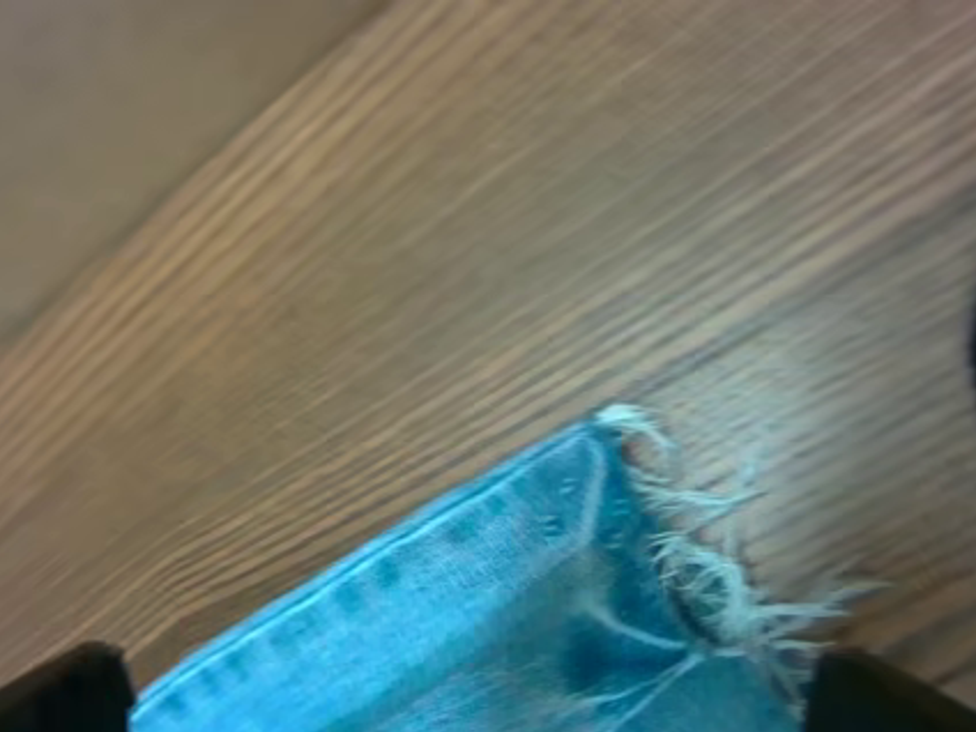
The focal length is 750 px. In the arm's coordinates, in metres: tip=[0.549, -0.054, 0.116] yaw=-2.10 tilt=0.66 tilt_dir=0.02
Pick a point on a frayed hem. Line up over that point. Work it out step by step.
Frayed hem: pixel (694, 565)
Spot straight below the gripper: (634, 588)
Offset right in the picture ≈ 0.016 m
Offset up in the picture ≈ 0.007 m
Picture right, in the arm's axes = (cos(yaw), sin(yaw)) = (cos(-2.10), sin(-2.10)) = (-0.505, -0.863)
Picture up, in the arm's axes = (-sin(yaw), cos(yaw)) = (0.863, -0.505)
Move = offset right × picture right + offset up × picture up = 0.016 × (-0.505, -0.863) + 0.007 × (0.863, -0.505) = (-0.002, -0.017) m
Target = tip + move = (0.549, -0.054) + (-0.002, -0.017) = (0.547, -0.071) m
Length of the move = √((-0.002)² + (-0.017)²) = 0.017 m
Lined up already (within 0.02 m)? 0.017 < 0.02, so yes
